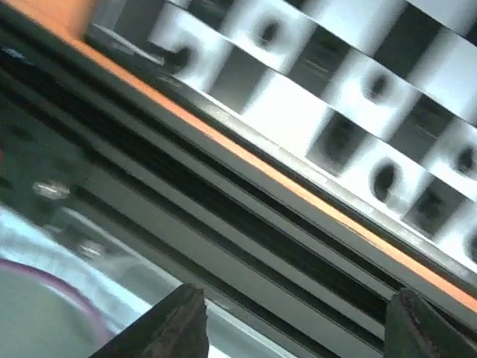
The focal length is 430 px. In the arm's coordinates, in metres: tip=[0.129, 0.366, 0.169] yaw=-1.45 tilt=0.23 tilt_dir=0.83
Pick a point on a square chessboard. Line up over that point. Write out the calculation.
Square chessboard: at (434, 59)
Where the gripper would land: (341, 153)
Error right in the picture ≈ 0.044 m
Error up in the picture ≈ 0.049 m
Picture right, in the arm's axes = (cos(yaw), sin(yaw)) = (cos(-1.45), sin(-1.45)) = (0.121, -0.993)
Picture up, in the arm's axes = (-sin(yaw), cos(yaw)) = (0.993, 0.121)
Move = error right * picture right + error up * picture up = 0.044 * (0.121, -0.993) + 0.049 * (0.993, 0.121) = (0.054, -0.038) m
New position = tip + move = (0.129, 0.366) + (0.054, -0.038) = (0.183, 0.328) m
Length of the move = sqrt(0.054^2 + (-0.038)^2) = 0.066 m
Lined up before the move (within 0.02 m)? 0.066 >= 0.02, so no
